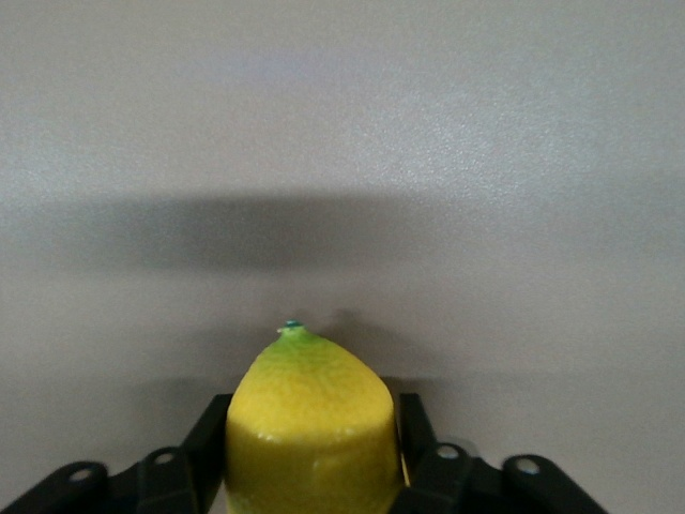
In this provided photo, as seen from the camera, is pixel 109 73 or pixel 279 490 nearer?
pixel 279 490

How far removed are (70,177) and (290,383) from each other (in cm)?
12.0

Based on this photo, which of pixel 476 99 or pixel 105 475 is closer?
pixel 105 475

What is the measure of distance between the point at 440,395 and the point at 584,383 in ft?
0.183

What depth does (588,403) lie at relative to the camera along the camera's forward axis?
161mm

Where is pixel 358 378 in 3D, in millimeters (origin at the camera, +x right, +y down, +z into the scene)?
(4, 38, 131)

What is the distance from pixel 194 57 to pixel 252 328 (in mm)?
104

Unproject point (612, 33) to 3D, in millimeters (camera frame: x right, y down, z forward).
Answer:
(92, -77, 140)

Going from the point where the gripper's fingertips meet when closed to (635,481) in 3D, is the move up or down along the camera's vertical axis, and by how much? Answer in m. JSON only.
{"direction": "down", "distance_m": 0.029}

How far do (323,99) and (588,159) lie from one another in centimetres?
9.7

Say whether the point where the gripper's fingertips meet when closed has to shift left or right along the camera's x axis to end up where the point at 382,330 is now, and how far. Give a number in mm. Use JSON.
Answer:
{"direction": "right", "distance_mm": 25}

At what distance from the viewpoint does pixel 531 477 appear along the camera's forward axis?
0.100 metres

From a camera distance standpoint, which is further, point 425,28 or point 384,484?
point 425,28

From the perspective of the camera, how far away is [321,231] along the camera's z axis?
0.514 feet

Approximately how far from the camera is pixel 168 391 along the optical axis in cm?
17.1

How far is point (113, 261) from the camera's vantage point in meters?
0.164

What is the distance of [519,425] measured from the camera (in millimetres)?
164

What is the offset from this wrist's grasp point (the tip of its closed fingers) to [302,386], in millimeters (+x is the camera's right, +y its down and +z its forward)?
(-2, -22, -40)

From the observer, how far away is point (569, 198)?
149mm

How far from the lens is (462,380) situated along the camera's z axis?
0.532 feet

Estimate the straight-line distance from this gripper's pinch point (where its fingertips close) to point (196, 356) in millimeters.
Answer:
54

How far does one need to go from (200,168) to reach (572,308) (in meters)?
0.150

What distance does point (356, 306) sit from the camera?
160 mm

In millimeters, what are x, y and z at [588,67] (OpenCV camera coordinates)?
(84, -66, 142)

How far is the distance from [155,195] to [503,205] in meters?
0.131
